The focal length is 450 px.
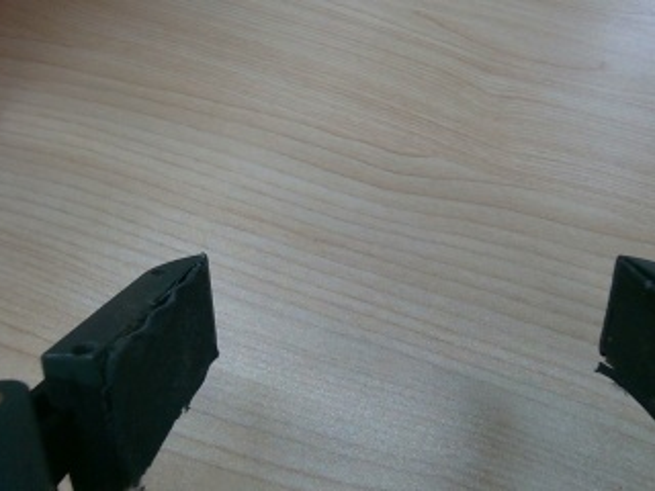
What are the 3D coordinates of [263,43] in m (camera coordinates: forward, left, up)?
(0.213, 0.030, 0.095)

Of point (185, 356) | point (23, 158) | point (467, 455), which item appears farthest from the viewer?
point (23, 158)

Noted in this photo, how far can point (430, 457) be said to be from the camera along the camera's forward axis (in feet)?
0.385

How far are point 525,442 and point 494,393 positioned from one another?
0.049 feet

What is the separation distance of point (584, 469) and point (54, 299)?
0.161m

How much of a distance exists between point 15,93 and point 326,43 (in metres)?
0.133

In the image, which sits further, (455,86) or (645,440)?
(455,86)

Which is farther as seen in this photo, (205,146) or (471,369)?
(205,146)

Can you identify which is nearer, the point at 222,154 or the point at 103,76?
the point at 222,154

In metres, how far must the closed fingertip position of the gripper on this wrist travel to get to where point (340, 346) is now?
0.037

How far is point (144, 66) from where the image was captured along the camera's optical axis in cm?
20.3

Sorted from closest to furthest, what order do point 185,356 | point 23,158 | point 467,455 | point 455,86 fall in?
point 185,356 < point 467,455 < point 23,158 < point 455,86

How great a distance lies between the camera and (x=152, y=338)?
0.071 meters

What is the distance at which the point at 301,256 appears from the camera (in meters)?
0.151

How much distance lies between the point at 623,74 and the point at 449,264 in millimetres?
149

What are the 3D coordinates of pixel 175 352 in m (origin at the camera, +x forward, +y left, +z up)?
(0.079, 0.026, -0.018)

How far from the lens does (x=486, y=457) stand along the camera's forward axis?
0.383 feet

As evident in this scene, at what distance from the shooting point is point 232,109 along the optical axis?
18.9 cm

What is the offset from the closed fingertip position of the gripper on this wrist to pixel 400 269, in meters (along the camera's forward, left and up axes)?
(0.038, -0.006, -0.002)

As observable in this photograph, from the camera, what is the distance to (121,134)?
0.181 meters

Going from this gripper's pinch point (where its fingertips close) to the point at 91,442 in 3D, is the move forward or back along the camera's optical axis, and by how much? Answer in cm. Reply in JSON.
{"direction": "back", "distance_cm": 4.8}

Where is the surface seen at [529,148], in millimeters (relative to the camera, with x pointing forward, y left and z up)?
(179, -84, 41)

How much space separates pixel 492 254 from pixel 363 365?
61mm

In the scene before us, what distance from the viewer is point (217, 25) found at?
0.720 feet

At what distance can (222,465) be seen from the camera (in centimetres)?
11.7

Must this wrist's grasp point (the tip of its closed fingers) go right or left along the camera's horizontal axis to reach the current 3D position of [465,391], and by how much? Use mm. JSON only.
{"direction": "right", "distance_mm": 21}
